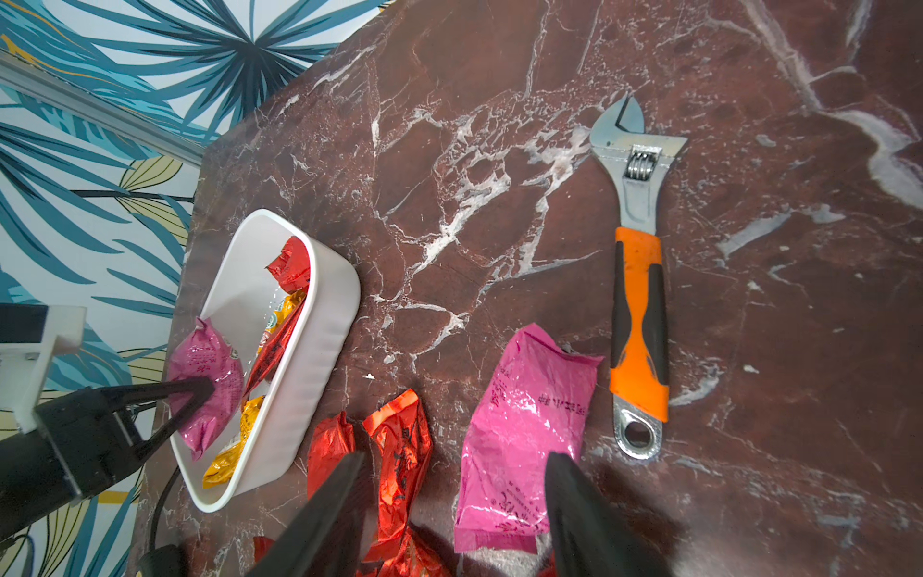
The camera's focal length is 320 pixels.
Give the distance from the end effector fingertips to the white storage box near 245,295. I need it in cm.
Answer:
36.9 centimetres
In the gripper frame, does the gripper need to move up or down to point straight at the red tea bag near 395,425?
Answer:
down
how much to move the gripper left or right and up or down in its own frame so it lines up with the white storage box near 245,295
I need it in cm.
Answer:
left 24.2 centimetres; down 9.0 centimetres
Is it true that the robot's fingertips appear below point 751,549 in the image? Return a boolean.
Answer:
false
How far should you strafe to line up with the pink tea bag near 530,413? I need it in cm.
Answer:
right 4.1 centimetres
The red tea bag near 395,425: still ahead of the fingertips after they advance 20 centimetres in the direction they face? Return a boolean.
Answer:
false
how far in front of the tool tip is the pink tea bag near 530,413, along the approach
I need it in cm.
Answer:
6.5 centimetres
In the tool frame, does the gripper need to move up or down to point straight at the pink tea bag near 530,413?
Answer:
down
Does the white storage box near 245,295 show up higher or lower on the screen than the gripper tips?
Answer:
higher
